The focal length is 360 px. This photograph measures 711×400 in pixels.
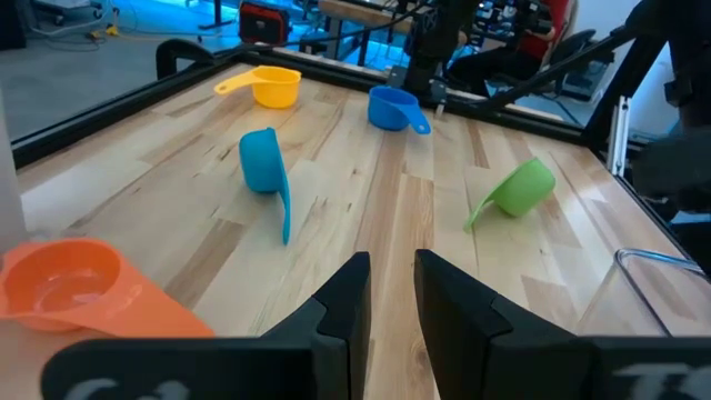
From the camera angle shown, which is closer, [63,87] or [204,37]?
[63,87]

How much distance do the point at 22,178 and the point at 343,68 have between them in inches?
23.59

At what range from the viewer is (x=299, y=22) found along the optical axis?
3.352 meters

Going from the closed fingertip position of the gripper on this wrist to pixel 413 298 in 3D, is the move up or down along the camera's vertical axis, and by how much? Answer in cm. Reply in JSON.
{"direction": "down", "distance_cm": 6.0}

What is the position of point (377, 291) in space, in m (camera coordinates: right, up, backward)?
(0.015, -0.074, -0.302)

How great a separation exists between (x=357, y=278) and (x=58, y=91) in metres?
2.918

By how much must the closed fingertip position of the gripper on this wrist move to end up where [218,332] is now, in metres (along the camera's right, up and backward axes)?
(-0.106, -0.069, -0.134)

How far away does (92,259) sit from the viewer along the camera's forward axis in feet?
0.800

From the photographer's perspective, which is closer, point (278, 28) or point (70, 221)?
point (70, 221)

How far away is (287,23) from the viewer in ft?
10.586

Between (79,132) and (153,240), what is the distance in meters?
0.198

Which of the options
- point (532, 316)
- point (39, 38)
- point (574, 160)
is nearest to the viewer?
point (532, 316)

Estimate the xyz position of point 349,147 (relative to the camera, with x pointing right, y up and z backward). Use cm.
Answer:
(-1.4, 8.0, -51.1)

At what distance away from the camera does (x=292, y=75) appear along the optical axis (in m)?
0.586

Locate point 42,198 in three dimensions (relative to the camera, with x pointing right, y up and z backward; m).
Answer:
(-0.279, 0.005, -0.313)

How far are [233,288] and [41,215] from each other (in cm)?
18.0

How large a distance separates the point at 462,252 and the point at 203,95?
457 mm

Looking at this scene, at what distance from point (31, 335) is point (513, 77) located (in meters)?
2.504

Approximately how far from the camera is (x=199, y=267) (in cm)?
28.6

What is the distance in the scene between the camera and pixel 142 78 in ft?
8.667

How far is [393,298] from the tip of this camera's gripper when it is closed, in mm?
198

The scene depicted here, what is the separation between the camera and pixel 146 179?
364mm

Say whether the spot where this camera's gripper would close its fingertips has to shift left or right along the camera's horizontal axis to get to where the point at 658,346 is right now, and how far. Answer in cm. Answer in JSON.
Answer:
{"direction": "right", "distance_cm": 1.9}

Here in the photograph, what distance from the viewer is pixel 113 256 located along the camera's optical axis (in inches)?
9.51

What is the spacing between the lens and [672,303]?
357mm

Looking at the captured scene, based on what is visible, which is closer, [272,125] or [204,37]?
[272,125]

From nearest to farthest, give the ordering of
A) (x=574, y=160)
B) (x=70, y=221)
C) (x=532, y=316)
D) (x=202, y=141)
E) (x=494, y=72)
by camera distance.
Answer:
1. (x=532, y=316)
2. (x=70, y=221)
3. (x=202, y=141)
4. (x=574, y=160)
5. (x=494, y=72)
